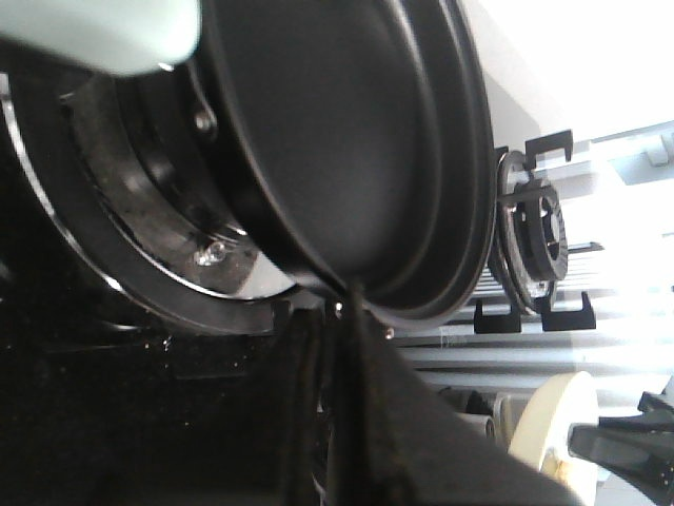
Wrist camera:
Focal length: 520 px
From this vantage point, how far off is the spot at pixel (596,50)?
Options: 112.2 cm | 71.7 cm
71.7 cm
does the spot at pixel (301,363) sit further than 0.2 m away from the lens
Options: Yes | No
No
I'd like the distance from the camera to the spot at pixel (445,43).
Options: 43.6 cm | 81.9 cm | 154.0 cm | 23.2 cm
23.2 cm
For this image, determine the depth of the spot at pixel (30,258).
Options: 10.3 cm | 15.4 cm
15.4 cm
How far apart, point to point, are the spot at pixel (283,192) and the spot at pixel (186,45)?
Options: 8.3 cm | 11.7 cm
8.3 cm
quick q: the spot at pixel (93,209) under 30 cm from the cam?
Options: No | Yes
Yes
